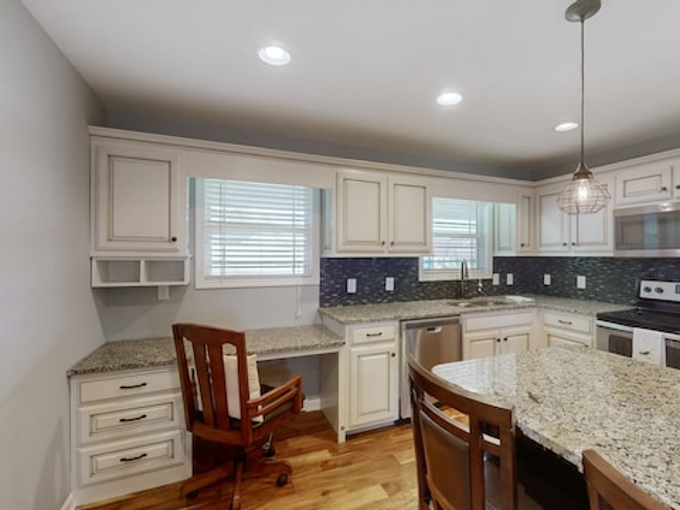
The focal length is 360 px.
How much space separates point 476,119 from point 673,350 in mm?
2088

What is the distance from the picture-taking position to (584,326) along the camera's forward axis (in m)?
2.90

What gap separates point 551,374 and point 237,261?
2348mm

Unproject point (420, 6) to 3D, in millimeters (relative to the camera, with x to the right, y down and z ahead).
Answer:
(329, -1003, 1434)

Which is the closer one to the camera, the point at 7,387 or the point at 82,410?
the point at 7,387

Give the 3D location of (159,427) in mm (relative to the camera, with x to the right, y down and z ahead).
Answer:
(-1041, 1007, 2217)

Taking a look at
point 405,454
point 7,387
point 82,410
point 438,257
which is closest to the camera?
point 7,387

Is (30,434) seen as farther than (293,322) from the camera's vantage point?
No

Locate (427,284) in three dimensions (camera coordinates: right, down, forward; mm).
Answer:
(892, 292, 3570)

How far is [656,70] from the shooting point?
180 centimetres

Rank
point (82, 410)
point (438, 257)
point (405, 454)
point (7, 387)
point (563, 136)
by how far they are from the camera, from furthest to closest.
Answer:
1. point (438, 257)
2. point (563, 136)
3. point (405, 454)
4. point (82, 410)
5. point (7, 387)

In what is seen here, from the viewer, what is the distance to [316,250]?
318cm

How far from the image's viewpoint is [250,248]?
303 centimetres

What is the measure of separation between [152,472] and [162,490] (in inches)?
4.7

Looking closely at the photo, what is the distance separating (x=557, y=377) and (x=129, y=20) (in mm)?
2347

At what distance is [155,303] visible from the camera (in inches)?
108

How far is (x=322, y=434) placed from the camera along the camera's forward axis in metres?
2.78

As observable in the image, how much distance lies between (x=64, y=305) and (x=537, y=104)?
9.85 ft

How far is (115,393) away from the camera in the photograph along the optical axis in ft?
6.98

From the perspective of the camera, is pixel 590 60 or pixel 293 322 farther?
pixel 293 322

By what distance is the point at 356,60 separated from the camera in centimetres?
186

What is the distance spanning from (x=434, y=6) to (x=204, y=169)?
176 centimetres

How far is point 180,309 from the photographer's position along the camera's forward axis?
2.82 meters
